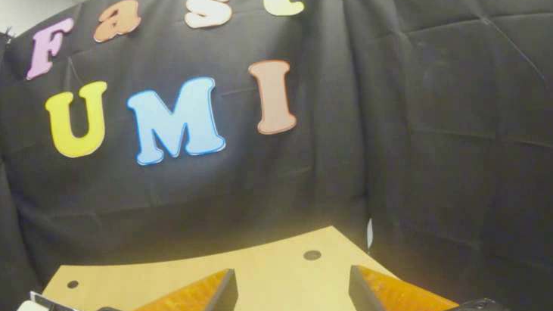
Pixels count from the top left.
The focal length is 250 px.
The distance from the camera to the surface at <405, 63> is 68 centimetres.
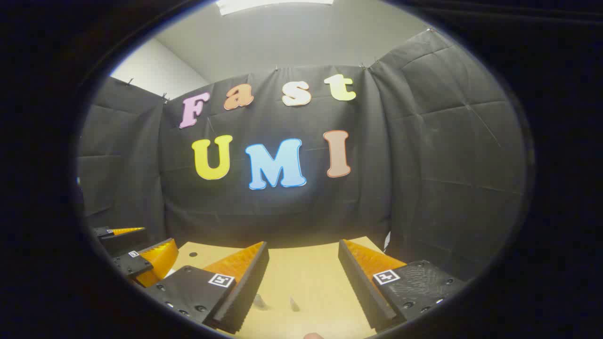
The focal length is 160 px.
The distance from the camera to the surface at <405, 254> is 69 centimetres.
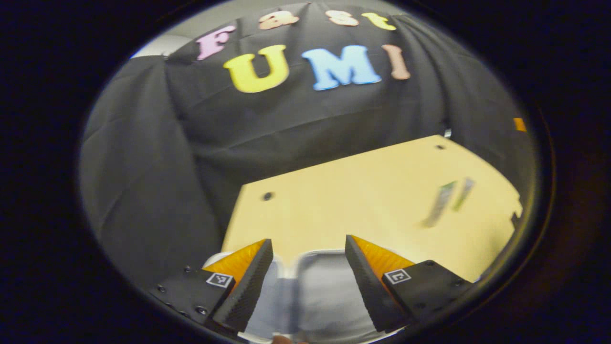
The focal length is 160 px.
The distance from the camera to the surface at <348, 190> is 49 centimetres.
